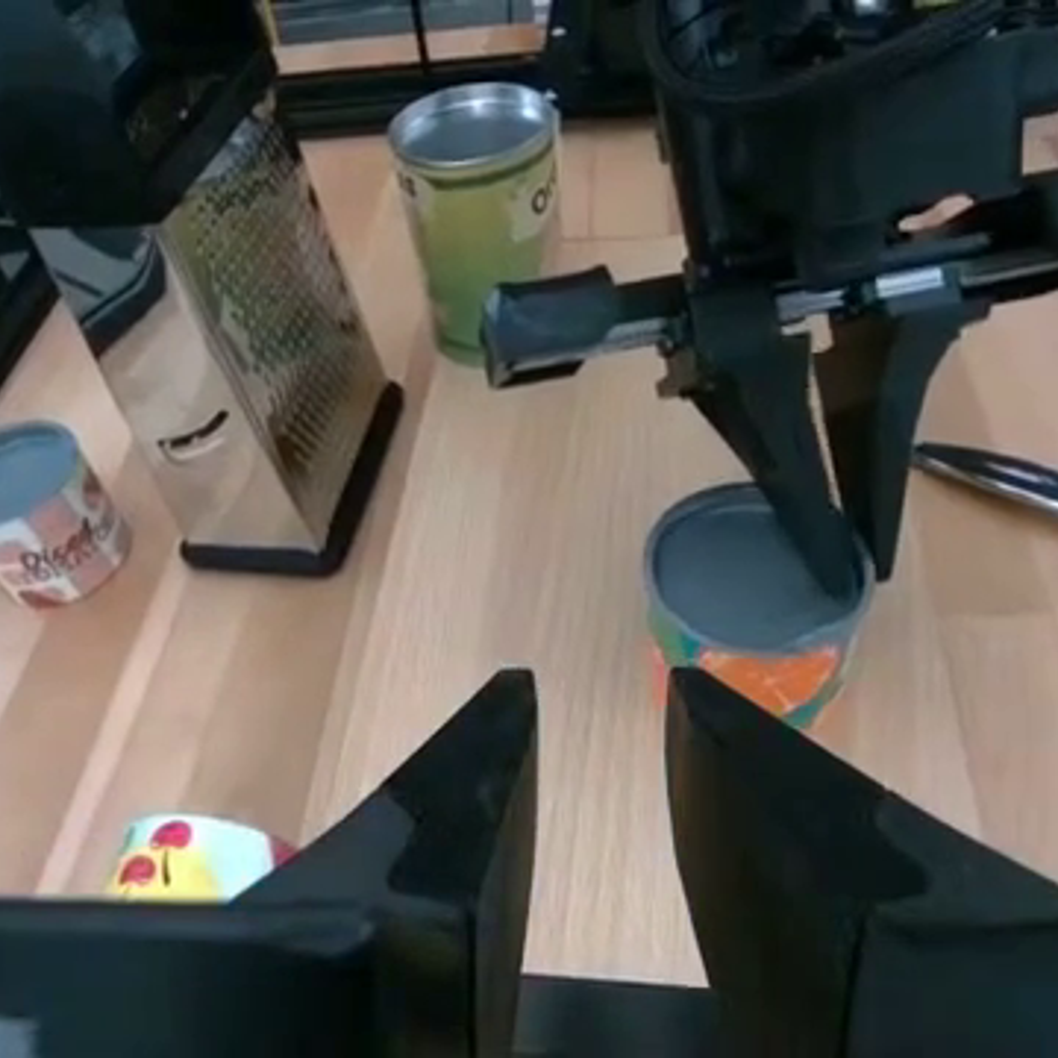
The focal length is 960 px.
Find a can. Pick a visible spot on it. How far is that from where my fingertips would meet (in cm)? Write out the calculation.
Where the fingertips would meet: pixel (596, 705), depth ≈ 11.0 cm
Can: pixel (477, 133), depth ≈ 39.1 cm
Forward = object depth - fingertip depth = 39.1 - 11.0 = 28.1 cm
Right of the fingertips ≈ -2.3 cm
Down from the fingertips ≈ -18.6 cm
Total distance = √(forward² + right² + down²) = √(28.1² + (-2.3)² + (-18.6)²) = 33.8 cm
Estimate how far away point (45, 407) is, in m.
0.527
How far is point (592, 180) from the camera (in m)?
0.619
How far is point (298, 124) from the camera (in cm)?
70.3
